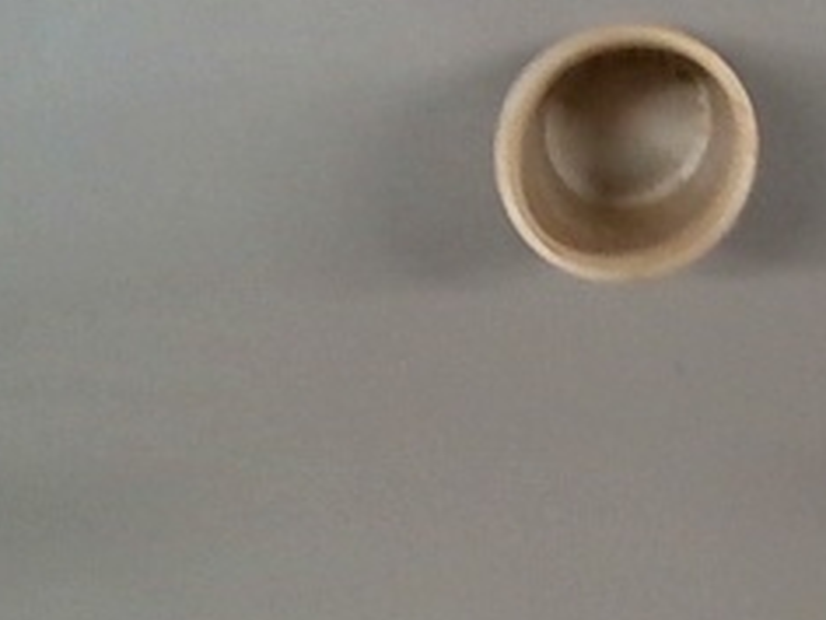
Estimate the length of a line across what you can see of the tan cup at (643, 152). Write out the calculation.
Actual size ≈ 8.4 cm
Edges: (495, 152), (757, 152)
Apparent size = 757 - 495 = 262 px
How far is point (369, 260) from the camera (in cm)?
56.6
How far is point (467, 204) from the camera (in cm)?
55.9
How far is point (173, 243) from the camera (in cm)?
56.9
